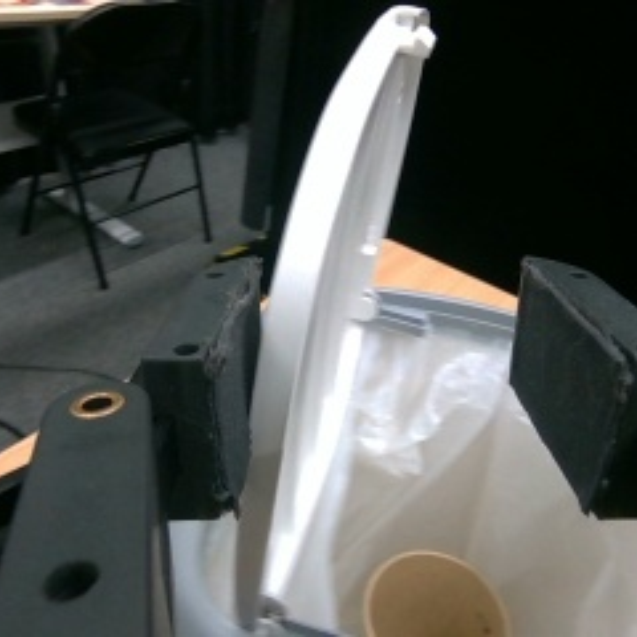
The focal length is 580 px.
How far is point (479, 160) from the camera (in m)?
1.225
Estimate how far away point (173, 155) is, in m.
2.587
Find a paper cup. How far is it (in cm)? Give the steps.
Location: (433, 598)
Edge pixels: (364, 594), (497, 594)
Size in the image = 497 - 364 = 133 px
True size ≈ 6.7 cm
Depth = focal length * true size / size in the image = 580 * 6.7 / 133 = 29.2 cm
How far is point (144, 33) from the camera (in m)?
1.598
